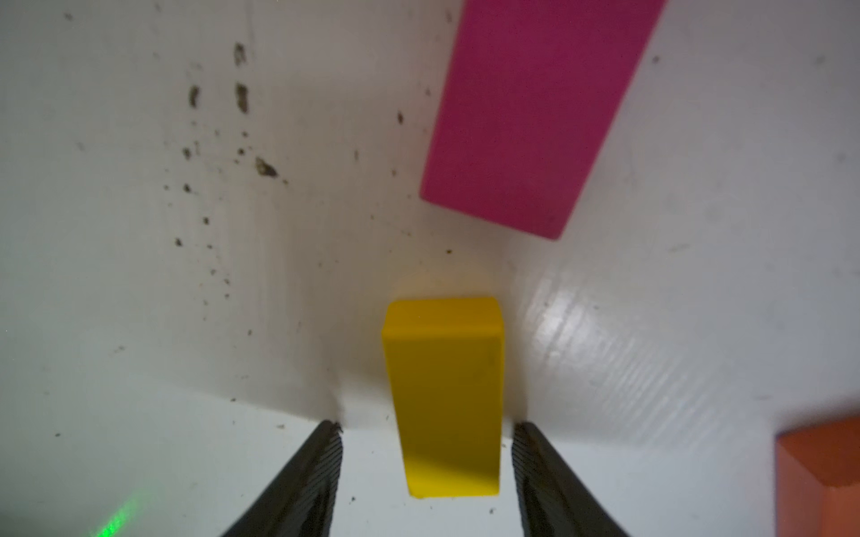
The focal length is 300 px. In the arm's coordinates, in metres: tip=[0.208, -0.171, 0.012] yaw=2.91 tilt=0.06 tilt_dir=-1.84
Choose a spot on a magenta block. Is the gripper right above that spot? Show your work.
Magenta block: pixel (530, 117)
Where the gripper would land: (428, 436)
Error right in the image ≈ 0.017 m
Error up in the image ≈ 0.085 m
Image right, in the arm's axes = (cos(yaw), sin(yaw)) = (cos(2.91), sin(2.91)) = (-0.973, 0.230)
Image up, in the arm's axes = (-sin(yaw), cos(yaw)) = (-0.230, -0.973)
Move = error right · image right + error up · image up = 0.017 · (-0.973, 0.230) + 0.085 · (-0.230, -0.973) = (-0.036, -0.079) m
New position = tip + move = (0.208, -0.171) + (-0.036, -0.079) = (0.172, -0.250) m
Distance to move = √((-0.036)² + (-0.079)²) = 0.087 m
Lined up (within 0.02 m)? 0.087 ≥ 0.02, so no
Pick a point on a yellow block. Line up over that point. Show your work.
Yellow block: pixel (445, 395)
Where the gripper would land: (428, 436)
Error right in the image ≈ 0.004 m
Error up in the image ≈ 0.027 m
Image right, in the arm's axes = (cos(yaw), sin(yaw)) = (cos(2.91), sin(2.91)) = (-0.973, 0.230)
Image up, in the arm's axes = (-sin(yaw), cos(yaw)) = (-0.230, -0.973)
Move = error right · image right + error up · image up = 0.004 · (-0.973, 0.230) + 0.027 · (-0.230, -0.973) = (-0.010, -0.025) m
New position = tip + move = (0.208, -0.171) + (-0.010, -0.025) = (0.198, -0.196) m
Distance to move = √((-0.010)² + (-0.025)²) = 0.027 m
Lined up before the move (within 0.02 m)? 0.027 ≥ 0.02, so no
